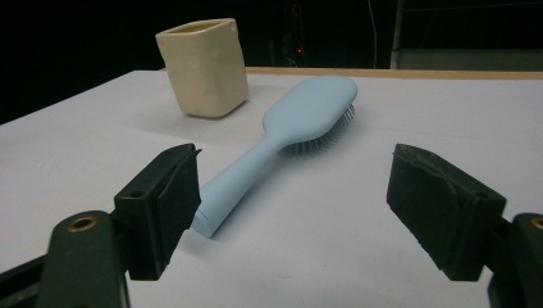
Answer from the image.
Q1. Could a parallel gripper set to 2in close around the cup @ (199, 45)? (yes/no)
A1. No

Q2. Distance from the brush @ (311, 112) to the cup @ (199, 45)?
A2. 6in

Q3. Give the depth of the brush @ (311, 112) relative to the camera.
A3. 10in

